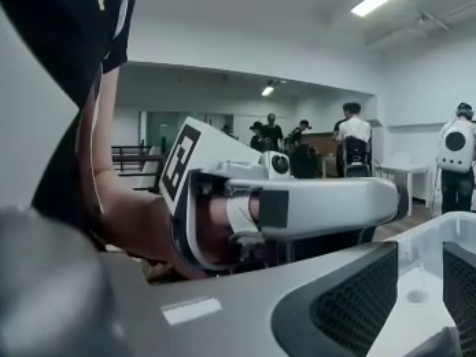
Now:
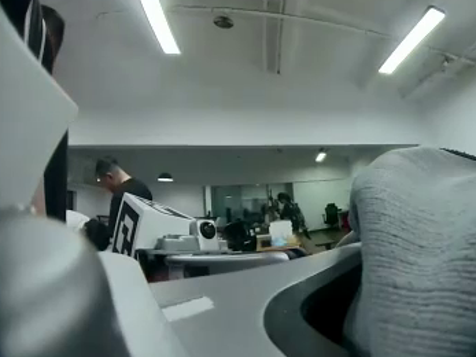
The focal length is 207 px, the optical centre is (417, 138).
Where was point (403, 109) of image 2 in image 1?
[366, 56]
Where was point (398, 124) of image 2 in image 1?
[357, 70]
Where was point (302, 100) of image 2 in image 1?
[261, 26]
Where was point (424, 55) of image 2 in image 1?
[401, 7]
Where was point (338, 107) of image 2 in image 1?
[298, 40]
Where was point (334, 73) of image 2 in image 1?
[301, 3]
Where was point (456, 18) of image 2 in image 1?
out of view
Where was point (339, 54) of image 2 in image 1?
out of view
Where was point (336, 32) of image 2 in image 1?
out of view
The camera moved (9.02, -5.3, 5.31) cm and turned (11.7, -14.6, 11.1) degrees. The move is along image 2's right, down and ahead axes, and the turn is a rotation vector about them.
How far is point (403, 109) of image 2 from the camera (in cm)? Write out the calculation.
Match in image 1: (366, 56)
Lens distortion: small
Without the rotation = (366, 56) rotated by (-11.7, 14.6, -11.1) degrees = (411, 109)
Disparity in x = 411 − 403 = 8 px, too small to triangulate
Depth ≈ 426.0 cm
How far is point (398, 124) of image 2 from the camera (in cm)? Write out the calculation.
Match in image 1: (357, 70)
Lens distortion: small
Without the rotation = (357, 70) rotated by (-11.7, 14.6, -11.1) degrees = (405, 123)
Disparity in x = 405 − 398 = 7 px, too small to triangulate
Depth ≈ 408.9 cm
